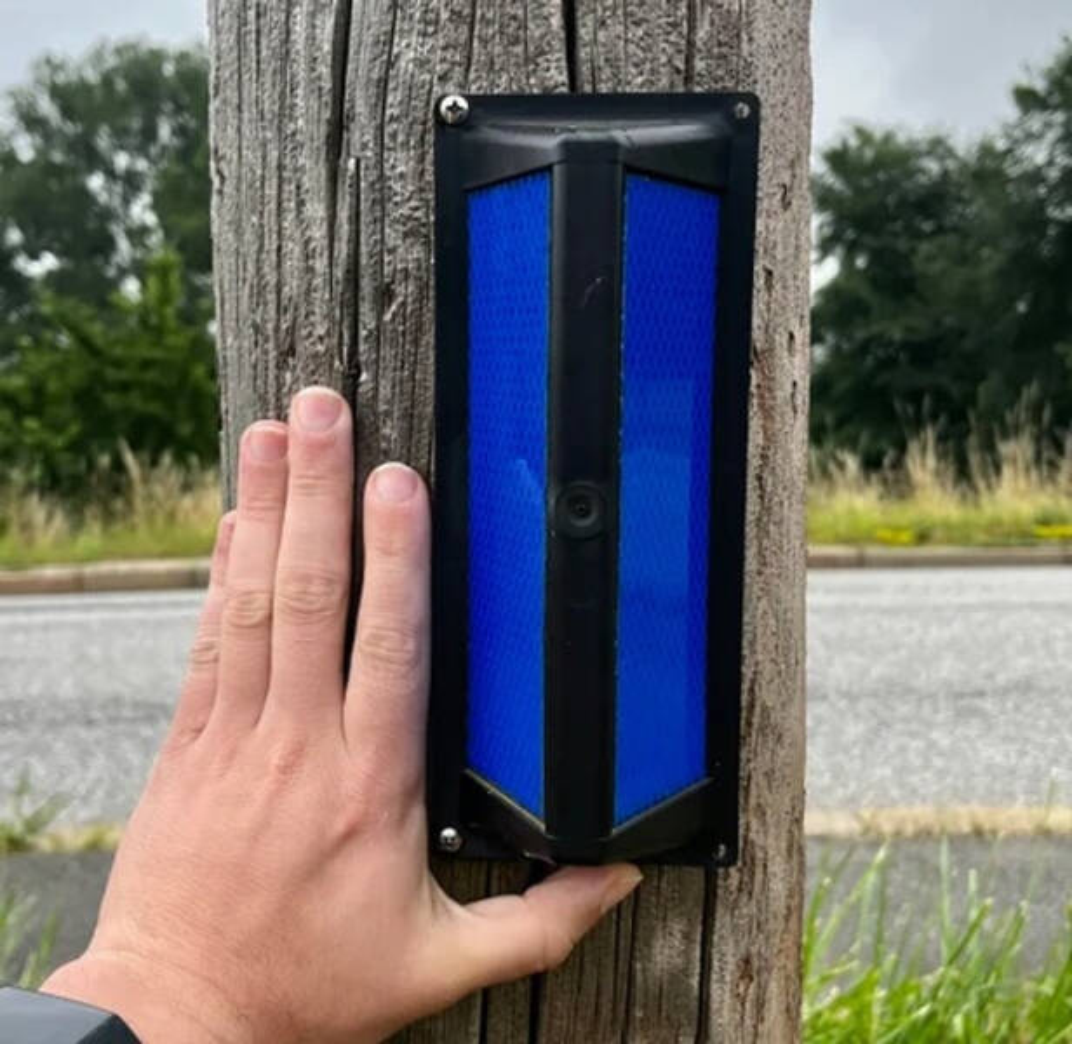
the blue reflective marker at pixel (589, 475) width (meters) = 0.094
the blue reflective panel at pixel (667, 488) length estimate (meters) = 0.188
width of the black plastic housing at pixel (590, 465) (meters) = 0.092
the black vertical center strip at pixel (582, 507) grip opening (meters) = 0.018
estimated 3D distance, the black plastic housing at pixel (590, 465) to the blue reflective panel at pixel (667, 488) (meters) = 0.037
longest extent of the black vertical center strip at pixel (582, 507) (meters) = 0.205
estimated 3D distance, the blue reflective marker at pixel (589, 475) to the black vertical center strip at pixel (582, 507) (meters) = 0.010
